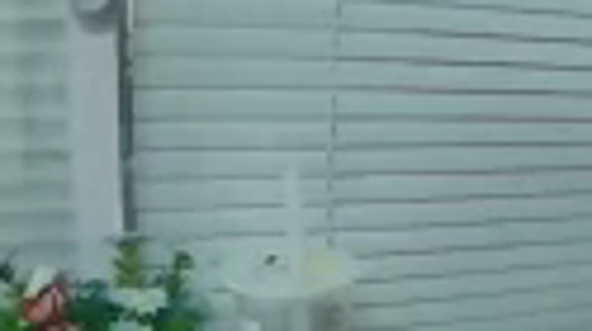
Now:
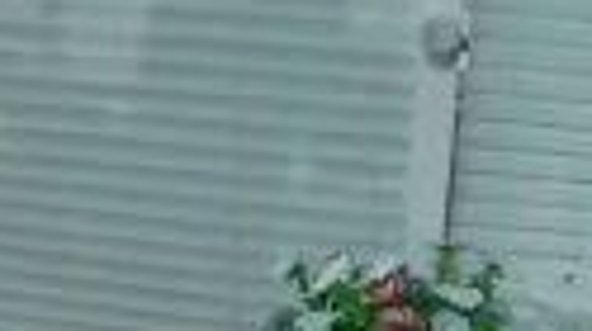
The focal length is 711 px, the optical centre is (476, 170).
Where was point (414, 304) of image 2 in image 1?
[80, 319]
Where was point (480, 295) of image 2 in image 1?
[165, 294]
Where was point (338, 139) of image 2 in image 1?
out of view
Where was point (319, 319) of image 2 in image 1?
out of view
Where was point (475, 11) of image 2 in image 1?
out of view
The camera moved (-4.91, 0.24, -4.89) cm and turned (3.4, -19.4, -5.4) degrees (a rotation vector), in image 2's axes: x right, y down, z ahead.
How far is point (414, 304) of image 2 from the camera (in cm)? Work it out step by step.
Match in image 1: (80, 319)
Lens distortion: too large to triangulate
Depth ≈ 45.9 cm
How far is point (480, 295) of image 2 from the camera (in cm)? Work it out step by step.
Match in image 1: (165, 294)
Lens distortion: too large to triangulate
Depth ≈ 50.5 cm
